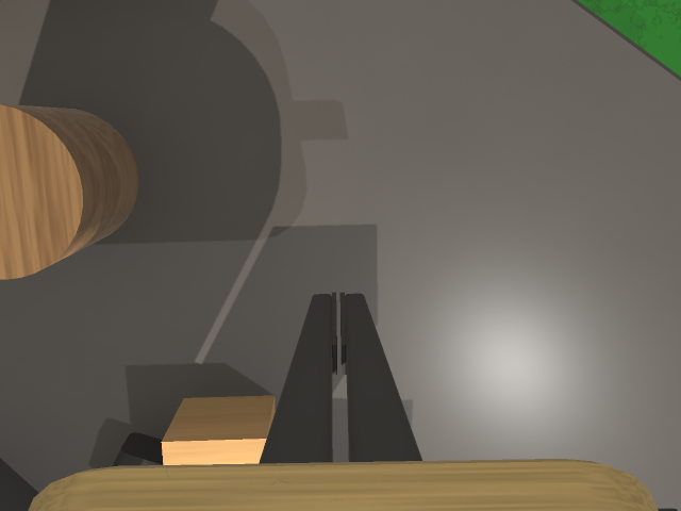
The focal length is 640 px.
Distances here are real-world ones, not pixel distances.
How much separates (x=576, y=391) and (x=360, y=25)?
6.62 inches

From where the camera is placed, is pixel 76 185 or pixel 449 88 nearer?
pixel 76 185

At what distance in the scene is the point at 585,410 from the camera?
265mm

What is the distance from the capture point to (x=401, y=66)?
9.29 inches

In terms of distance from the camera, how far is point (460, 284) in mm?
253

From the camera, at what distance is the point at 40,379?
25.6 centimetres

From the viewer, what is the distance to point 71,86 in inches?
9.22

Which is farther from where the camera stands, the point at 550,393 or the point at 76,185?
the point at 550,393

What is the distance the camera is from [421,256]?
0.250 metres

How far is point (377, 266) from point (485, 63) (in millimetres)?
86

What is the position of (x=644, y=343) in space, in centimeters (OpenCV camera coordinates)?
(12.3, 3.6, 26.0)

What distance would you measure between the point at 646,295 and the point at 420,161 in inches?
4.16

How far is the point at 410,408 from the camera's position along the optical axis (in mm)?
263

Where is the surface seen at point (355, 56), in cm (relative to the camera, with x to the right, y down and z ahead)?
(0.6, -7.3, 23.5)

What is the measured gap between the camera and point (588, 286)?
25.4 centimetres

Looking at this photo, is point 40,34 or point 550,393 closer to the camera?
point 40,34

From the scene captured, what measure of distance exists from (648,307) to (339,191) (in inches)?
5.19
